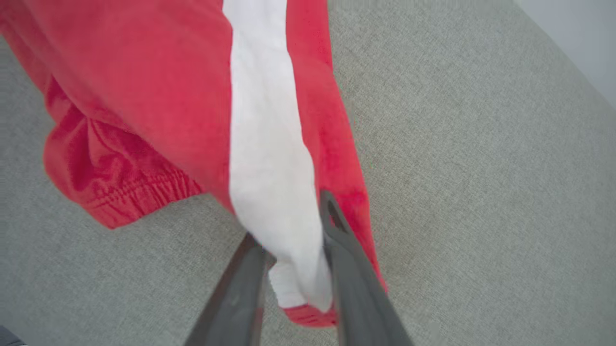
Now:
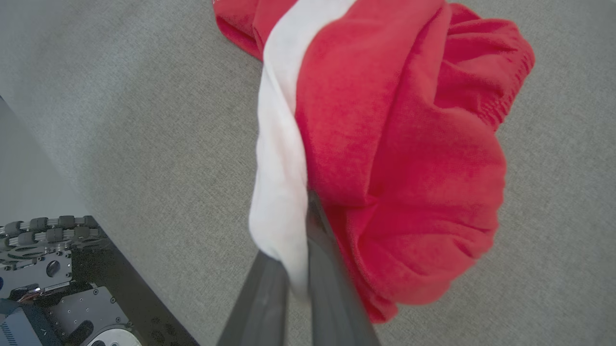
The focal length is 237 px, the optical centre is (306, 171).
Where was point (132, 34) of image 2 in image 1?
out of view
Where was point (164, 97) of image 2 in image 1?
out of view
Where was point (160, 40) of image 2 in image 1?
out of view
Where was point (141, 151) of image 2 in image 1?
out of view
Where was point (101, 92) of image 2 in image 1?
out of view
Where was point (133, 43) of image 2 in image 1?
out of view
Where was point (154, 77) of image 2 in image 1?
out of view
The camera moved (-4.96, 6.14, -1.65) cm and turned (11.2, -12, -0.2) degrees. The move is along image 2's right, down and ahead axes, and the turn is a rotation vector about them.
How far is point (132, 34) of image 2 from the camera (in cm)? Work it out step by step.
Match in image 1: out of view, so can't triangulate
Depth by eye ≈ 19.0 cm
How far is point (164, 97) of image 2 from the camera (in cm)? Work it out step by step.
Match in image 1: out of view, so can't triangulate
Depth by eye ≈ 17.2 cm
